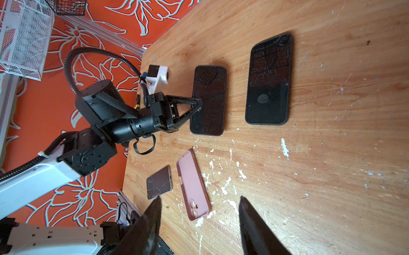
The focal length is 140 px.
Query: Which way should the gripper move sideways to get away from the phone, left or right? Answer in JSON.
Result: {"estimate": "left"}
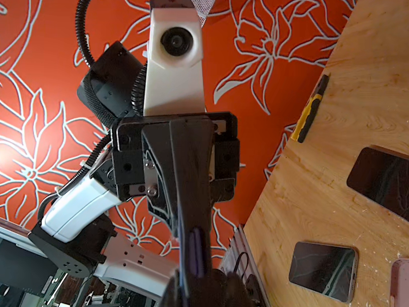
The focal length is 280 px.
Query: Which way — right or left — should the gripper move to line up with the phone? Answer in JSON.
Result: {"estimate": "right"}
